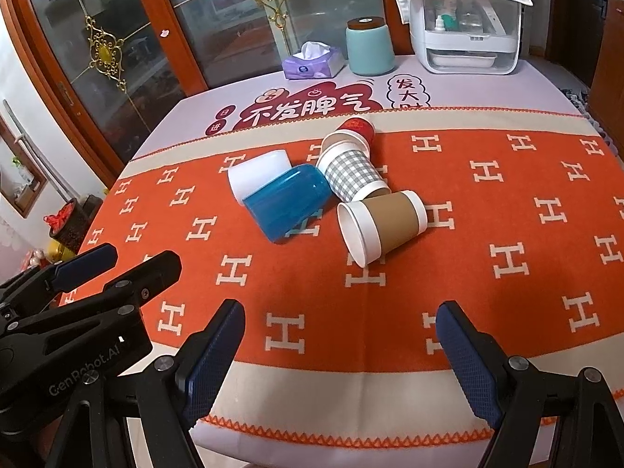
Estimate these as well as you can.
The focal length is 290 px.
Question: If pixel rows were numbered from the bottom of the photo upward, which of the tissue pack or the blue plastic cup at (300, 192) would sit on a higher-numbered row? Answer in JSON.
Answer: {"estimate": "the tissue pack"}

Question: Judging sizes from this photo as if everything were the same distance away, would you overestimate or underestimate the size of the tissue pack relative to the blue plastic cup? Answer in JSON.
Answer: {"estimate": "underestimate"}

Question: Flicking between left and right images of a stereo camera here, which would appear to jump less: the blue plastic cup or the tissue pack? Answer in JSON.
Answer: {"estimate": "the tissue pack"}

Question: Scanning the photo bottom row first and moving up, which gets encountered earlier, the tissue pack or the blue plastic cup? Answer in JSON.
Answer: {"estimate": "the blue plastic cup"}

